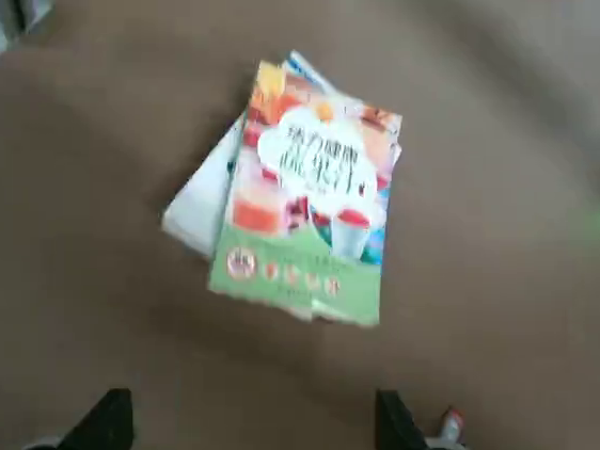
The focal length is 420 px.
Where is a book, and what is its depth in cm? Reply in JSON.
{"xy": [300, 245], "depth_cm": 41.5}
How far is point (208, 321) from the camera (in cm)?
41.4
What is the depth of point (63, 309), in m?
0.36
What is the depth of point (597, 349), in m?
0.65
